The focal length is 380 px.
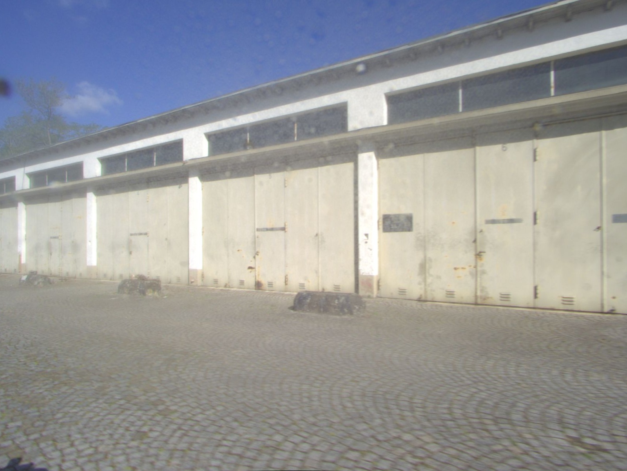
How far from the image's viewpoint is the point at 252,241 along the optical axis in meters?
11.5

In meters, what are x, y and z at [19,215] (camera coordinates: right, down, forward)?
(-14.82, -0.96, 18.65)

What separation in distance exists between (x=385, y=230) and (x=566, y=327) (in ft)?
13.3

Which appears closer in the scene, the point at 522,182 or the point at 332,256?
the point at 522,182

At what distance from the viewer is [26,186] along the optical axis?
18174mm

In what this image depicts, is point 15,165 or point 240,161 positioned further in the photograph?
point 15,165

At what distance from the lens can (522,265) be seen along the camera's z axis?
318 inches

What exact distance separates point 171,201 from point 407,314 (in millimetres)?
9098

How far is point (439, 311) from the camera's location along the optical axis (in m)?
8.39

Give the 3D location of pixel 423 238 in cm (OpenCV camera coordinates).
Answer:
(253, 7, 901)

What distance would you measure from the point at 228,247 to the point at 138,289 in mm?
2892

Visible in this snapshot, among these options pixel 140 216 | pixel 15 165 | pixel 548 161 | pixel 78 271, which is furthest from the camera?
pixel 15 165

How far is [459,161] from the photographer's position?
28.6 feet

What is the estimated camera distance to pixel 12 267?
19.0m

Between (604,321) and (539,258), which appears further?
(539,258)

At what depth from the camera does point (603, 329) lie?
6.49 metres

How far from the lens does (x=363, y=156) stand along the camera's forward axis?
9664 mm

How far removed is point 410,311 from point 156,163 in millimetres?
10334

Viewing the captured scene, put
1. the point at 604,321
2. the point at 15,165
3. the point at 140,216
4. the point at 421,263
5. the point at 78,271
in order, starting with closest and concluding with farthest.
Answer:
the point at 604,321 < the point at 421,263 < the point at 140,216 < the point at 78,271 < the point at 15,165

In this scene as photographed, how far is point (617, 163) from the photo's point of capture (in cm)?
740

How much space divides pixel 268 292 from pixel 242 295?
2.60ft

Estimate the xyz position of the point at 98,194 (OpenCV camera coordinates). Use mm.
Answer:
(-8837, -1622, 15408)

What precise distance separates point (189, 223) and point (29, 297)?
16.0 ft
